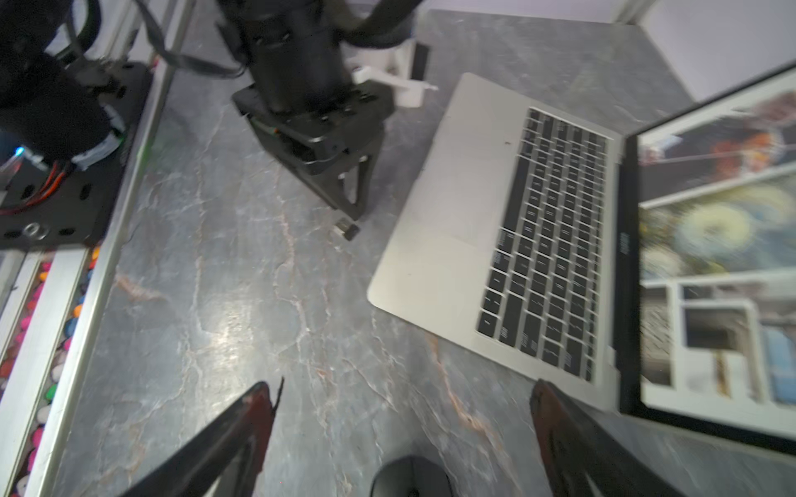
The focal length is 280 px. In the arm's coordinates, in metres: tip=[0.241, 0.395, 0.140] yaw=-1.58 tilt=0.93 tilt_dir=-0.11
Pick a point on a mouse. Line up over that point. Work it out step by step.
Mouse: pixel (409, 477)
Spot straight below the gripper: (377, 395)
Error right in the image ≈ 0.021 m
Error up in the image ≈ -0.044 m
Image right, in the arm's axes = (cos(yaw), sin(yaw)) = (cos(-1.58), sin(-1.58)) = (-0.009, -1.000)
Image up, in the arm's axes = (-sin(yaw), cos(yaw)) = (1.000, -0.009)
Move = error right · image right + error up · image up = 0.021 · (-0.009, -1.000) + (-0.044) · (1.000, -0.009) = (-0.044, -0.021) m
New position = tip + move = (0.241, 0.395) + (-0.044, -0.021) = (0.197, 0.374) m
Distance to move = √((-0.044)² + (-0.021)²) = 0.049 m
Lined up before the move (within 0.02 m)? 0.049 ≥ 0.02, so no
